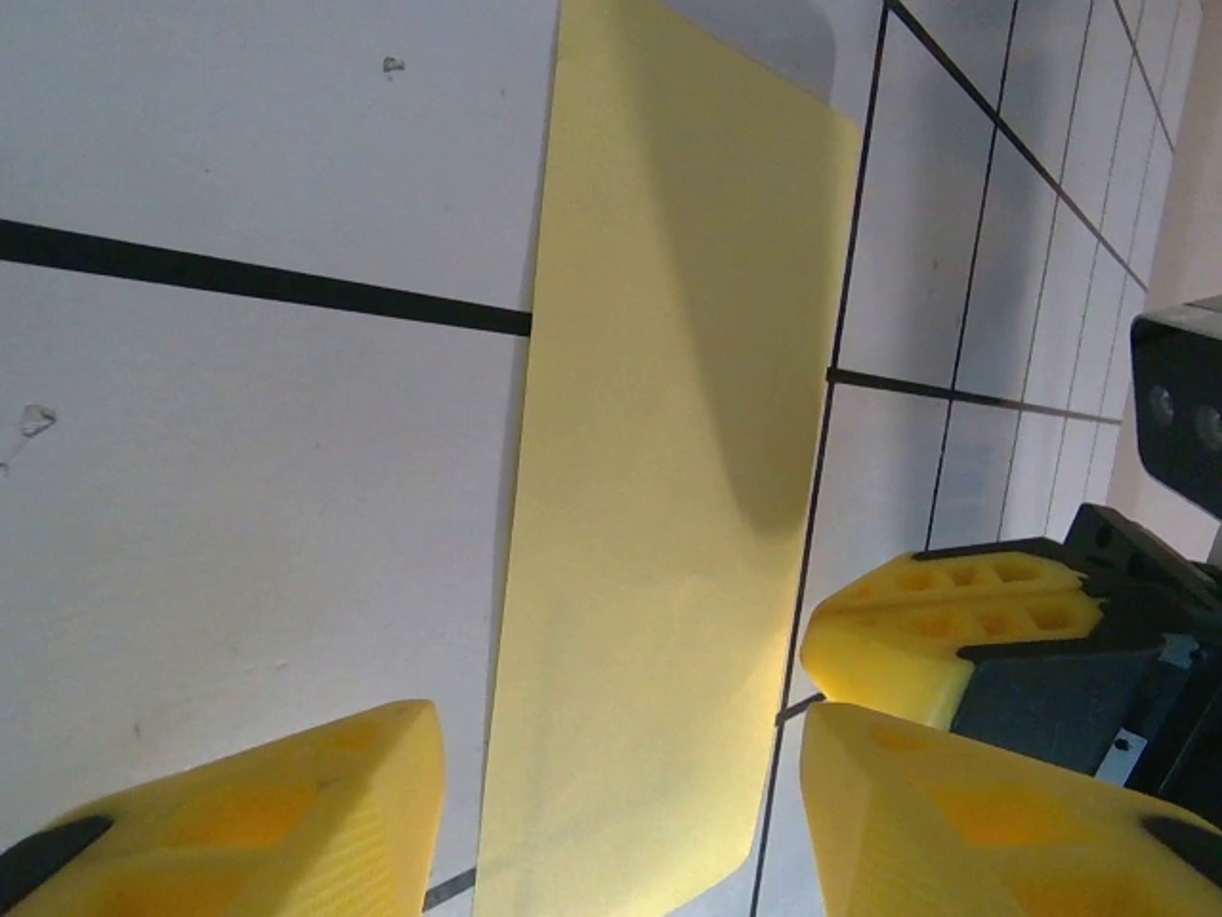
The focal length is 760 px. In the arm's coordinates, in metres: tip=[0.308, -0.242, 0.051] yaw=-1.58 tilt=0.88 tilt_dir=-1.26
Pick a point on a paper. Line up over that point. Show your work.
Paper: pixel (669, 480)
Going straight down, the gripper lands at: (421, 640)
Gap right in the picture: about 0.063 m
Gap up in the picture: about 0.016 m
Picture right, in the arm's axes = (cos(yaw), sin(yaw)) = (cos(-1.58), sin(-1.58)) = (-0.009, -1.000)
Picture up, in the arm's axes = (-sin(yaw), cos(yaw)) = (1.000, -0.009)
Move = gap right * picture right + gap up * picture up = 0.063 * (-0.009, -1.000) + 0.016 * (1.000, -0.009) = (0.015, -0.063) m
Target = tip + move = (0.308, -0.242) + (0.015, -0.063) = (0.323, -0.305) m
Distance to move = sqrt(0.015^2 + (-0.063)^2) = 0.065 m
Lined up before the move (within 0.02 m)? 0.065 >= 0.02, so no
